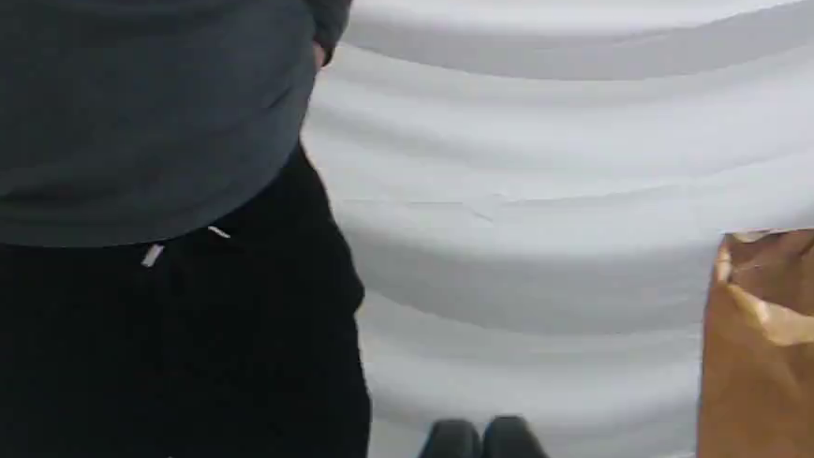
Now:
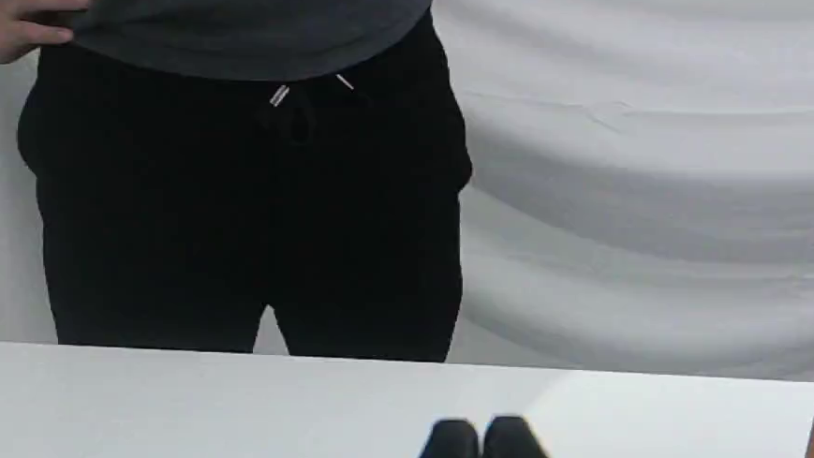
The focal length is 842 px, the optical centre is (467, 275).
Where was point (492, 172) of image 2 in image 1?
[378, 274]
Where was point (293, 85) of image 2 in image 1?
[166, 243]
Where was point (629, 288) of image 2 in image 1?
[528, 366]
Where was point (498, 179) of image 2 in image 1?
[385, 279]
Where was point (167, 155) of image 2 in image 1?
[43, 325]
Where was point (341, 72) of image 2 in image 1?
[213, 224]
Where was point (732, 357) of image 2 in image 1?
[634, 419]
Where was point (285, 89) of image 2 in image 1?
[157, 248]
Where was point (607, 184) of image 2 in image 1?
[493, 272]
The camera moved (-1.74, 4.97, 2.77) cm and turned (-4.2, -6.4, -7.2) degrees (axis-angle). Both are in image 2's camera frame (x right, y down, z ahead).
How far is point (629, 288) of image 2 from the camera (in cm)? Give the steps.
In image 1: (528, 366)
Lens distortion: small
Corrected for the turn = (528, 366) rotated by (4.2, 6.4, 7.2) degrees = (615, 318)
Disparity in y = 318 - 288 = 30 px
Pixels from centre = 318 - 275 = 43 px
Depth = (focal length * move down - pixels from centre * move ahead) / disparity = (842 * 4.97 - 43 * 2.77) / 30 = (4184.74 - 119.11) / 30 = 4065.63 / 30 = 135.5 cm
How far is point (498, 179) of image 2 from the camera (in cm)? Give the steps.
In image 1: (385, 279)
Lens distortion: small
Corrected for the turn = (385, 279) rotated by (4.2, 6.4, 7.2) degrees = (483, 213)
Disparity in y = 213 - 179 = 34 px
Pixels from centre = 213 - 275 = -62 px
Depth = (focal length * move down - pixels from centre * move ahead) / disparity = (842 * 4.97 - (-62) * 2.77) / 34 = (4184.74 - (-171.74)) / 34 = 4356.48 / 34 = 128.1 cm
